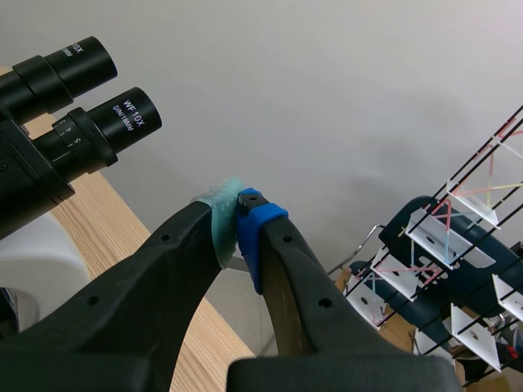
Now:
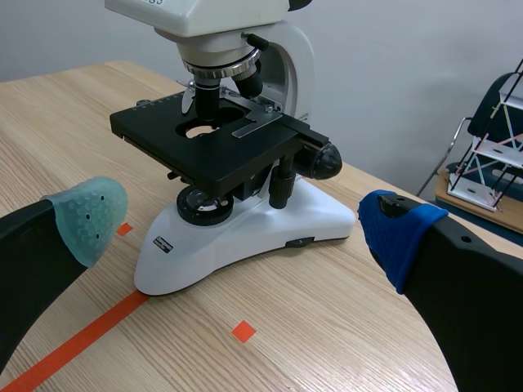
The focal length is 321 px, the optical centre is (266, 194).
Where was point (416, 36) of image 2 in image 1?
[354, 130]
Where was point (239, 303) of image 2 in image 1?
out of view
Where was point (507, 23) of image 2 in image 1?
[437, 147]
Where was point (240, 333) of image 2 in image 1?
out of view
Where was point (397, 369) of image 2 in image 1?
out of view
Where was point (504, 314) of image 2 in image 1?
on the gripper
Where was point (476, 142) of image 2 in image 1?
[379, 257]
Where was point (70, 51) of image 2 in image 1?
out of view
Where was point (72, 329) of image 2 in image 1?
out of view
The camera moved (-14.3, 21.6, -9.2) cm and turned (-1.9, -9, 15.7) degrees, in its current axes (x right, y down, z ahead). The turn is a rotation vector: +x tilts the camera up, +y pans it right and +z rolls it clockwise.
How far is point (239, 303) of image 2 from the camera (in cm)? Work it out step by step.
Same point in image 1: out of view, so can't triangulate
Depth ≈ 37.3 cm
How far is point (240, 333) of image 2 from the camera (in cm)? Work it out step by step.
Same point in image 1: out of view, so can't triangulate
Depth ≈ 34.5 cm
